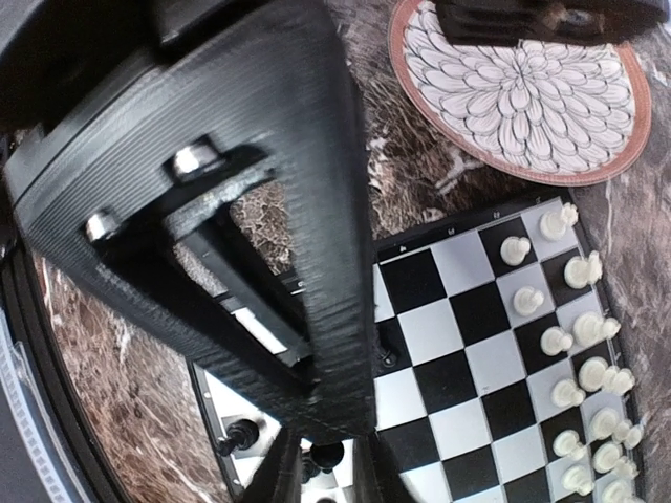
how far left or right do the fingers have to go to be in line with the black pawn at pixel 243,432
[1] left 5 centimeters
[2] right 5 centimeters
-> [1] left 5 centimeters
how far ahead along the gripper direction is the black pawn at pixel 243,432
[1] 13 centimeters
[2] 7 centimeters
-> [2] 7 centimeters
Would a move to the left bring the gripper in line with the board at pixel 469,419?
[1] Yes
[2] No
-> [2] No
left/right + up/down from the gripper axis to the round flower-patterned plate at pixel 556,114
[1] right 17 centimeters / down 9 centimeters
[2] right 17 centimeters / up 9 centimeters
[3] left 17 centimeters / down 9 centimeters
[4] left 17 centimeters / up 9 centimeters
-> [2] right 17 centimeters / up 9 centimeters
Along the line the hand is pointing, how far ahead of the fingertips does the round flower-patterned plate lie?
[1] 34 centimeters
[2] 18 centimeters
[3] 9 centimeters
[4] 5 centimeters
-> [2] 18 centimeters
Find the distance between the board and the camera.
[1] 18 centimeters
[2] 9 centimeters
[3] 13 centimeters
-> [1] 18 centimeters
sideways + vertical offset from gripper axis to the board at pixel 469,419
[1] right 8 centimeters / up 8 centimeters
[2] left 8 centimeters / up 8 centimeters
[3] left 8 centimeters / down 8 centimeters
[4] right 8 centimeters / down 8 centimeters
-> [4] right 8 centimeters / down 8 centimeters
